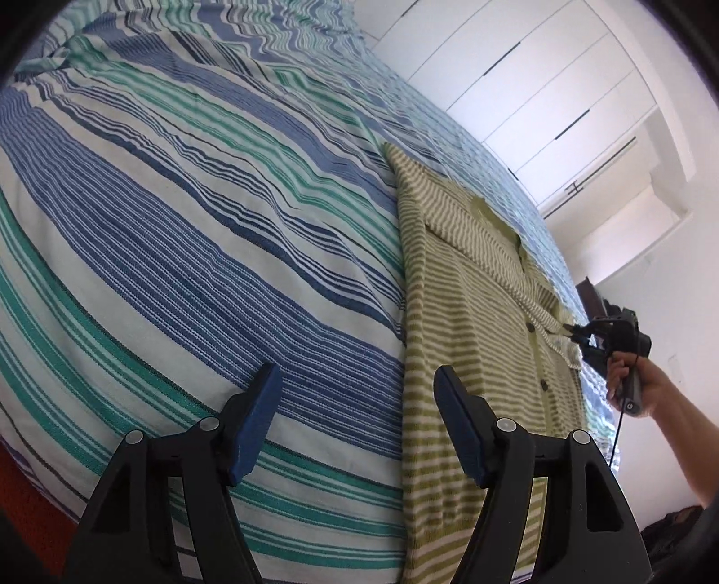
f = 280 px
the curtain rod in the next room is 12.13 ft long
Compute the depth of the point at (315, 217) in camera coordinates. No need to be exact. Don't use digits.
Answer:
One hundred eighty-two millimetres
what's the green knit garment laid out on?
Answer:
it's lying on a bed with a blue, white and green cover.
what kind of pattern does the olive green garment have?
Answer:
thin light and green stripes
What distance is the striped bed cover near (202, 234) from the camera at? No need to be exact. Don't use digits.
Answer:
One hundred twenty millimetres
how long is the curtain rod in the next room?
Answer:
12.13 ft
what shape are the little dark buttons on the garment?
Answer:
round
